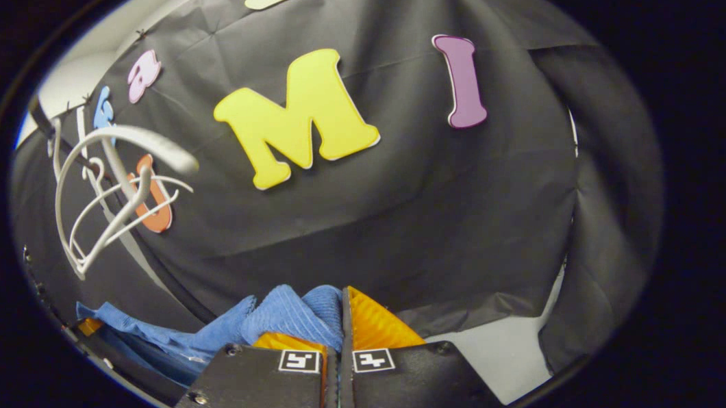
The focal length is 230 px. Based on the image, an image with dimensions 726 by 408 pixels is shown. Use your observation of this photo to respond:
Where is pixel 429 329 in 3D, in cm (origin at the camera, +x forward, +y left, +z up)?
(87.9, -34.6, -69.3)

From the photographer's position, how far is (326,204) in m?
0.54

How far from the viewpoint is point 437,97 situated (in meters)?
0.42

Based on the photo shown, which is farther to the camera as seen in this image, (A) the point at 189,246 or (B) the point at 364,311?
(A) the point at 189,246

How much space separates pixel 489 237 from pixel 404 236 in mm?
305

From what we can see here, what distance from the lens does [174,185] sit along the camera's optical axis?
464 millimetres

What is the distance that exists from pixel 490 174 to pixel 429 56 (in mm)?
378

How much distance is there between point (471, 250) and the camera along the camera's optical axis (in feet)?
2.14

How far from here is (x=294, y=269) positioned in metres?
0.62

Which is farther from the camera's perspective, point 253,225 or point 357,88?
point 253,225

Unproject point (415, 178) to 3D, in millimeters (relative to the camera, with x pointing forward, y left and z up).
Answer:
(514, -127, 69)

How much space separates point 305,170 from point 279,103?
0.643 feet

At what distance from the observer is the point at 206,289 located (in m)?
0.67

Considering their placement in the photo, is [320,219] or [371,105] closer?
[371,105]

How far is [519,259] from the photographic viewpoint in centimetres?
68.0

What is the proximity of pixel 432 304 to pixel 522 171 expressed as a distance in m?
0.71

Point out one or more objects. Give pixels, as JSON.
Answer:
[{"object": "white hangers", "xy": [109, 192]}]

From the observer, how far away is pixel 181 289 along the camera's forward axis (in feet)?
2.22
